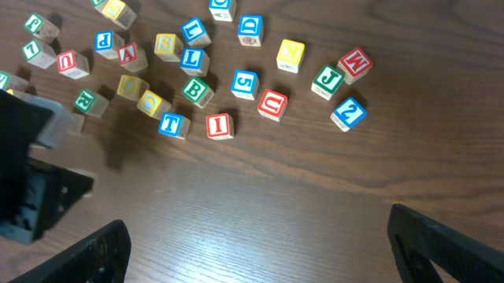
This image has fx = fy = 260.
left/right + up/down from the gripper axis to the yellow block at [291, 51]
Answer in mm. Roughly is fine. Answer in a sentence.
It's 53 mm right and 38 mm up in the gripper's frame.
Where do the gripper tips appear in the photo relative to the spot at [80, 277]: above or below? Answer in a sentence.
The gripper tips appear above the spot at [80, 277] in the photo.
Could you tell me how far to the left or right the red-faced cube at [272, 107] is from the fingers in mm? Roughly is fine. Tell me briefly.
27 mm right, more or less.
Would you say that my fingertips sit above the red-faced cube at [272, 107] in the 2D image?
No.
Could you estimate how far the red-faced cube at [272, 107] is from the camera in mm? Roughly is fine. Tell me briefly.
Approximately 328 mm.
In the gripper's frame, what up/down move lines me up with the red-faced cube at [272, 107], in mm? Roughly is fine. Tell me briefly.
It's 27 mm down.
